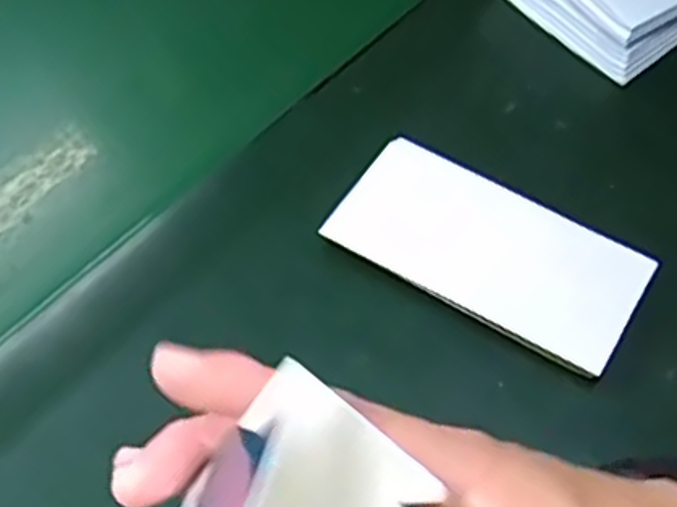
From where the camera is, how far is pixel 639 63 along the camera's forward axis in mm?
557

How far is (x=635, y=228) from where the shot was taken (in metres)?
0.482

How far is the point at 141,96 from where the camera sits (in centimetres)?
116.5

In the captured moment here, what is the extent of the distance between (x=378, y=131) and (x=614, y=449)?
220 mm

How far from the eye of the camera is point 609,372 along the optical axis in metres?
0.448

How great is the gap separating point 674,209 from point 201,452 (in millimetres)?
359

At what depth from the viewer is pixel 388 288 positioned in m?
0.472

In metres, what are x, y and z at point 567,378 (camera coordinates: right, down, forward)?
(0.112, 0.062, 0.448)

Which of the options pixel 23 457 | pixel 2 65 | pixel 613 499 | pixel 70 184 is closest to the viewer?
pixel 613 499

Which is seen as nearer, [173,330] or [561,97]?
[173,330]

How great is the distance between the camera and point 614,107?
55.8 centimetres

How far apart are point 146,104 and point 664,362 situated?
2.837 feet

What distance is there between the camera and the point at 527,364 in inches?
17.91

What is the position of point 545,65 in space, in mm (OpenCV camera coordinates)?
(127, -114, 579)

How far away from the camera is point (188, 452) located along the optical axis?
0.777 feet

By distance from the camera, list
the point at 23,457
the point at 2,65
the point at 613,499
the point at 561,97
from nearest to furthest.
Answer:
the point at 613,499
the point at 23,457
the point at 561,97
the point at 2,65

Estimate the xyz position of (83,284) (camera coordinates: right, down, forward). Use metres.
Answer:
(-0.128, 0.017, 0.467)

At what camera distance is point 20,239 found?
0.490 metres

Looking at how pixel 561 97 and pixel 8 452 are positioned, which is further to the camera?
pixel 561 97

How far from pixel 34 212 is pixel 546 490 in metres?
0.353

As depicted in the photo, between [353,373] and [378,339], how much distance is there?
22 millimetres

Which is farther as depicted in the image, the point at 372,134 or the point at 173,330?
the point at 372,134

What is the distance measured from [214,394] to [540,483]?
8.7cm
